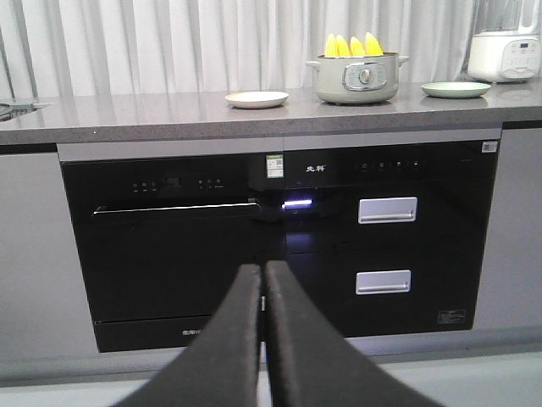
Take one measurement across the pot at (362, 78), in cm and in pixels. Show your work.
True size ≈ 23.0 cm
Edges: (316, 80), (398, 77)
Size in pixels = sqrt((398 - 316)^2 + (80 - 77)^2) = 82 px
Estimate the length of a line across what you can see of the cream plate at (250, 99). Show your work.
True size ≈ 17.4 cm
Edges: (228, 100), (286, 98)
Size in pixels = sqrt((286 - 228)^2 + (100 - 98)^2) = 58 px
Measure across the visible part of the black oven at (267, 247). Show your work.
True size ≈ 117.2 cm
Edges: (80, 257), (484, 236)
Size in pixels = sqrt((484 - 80)^2 + (257 - 236)^2) = 405 px
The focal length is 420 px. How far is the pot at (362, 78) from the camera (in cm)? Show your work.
Distance = focal length * true size / size in pixels = 420 * 23.0 / 82 = 117.8 cm
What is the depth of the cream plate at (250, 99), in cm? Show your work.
Distance = focal length * true size / size in pixels = 420 * 17.4 / 58 = 126.0 cm
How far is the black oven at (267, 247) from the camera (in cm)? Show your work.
Distance = focal length * true size / size in pixels = 420 * 117.2 / 405 = 121.5 cm
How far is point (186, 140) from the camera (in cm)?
110.6
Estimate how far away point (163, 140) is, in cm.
110.2
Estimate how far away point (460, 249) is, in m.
1.265
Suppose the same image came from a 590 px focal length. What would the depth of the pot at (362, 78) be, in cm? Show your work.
Distance = focal length * true size / size in pixels = 590 * 23.0 / 82 = 165.5 cm
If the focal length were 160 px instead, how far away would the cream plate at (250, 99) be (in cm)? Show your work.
Distance = focal length * true size / size in pixels = 160 * 17.4 / 58 = 48.0 cm
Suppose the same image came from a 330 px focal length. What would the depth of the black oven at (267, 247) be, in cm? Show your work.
Distance = focal length * true size / size in pixels = 330 * 117.2 / 405 = 95.5 cm
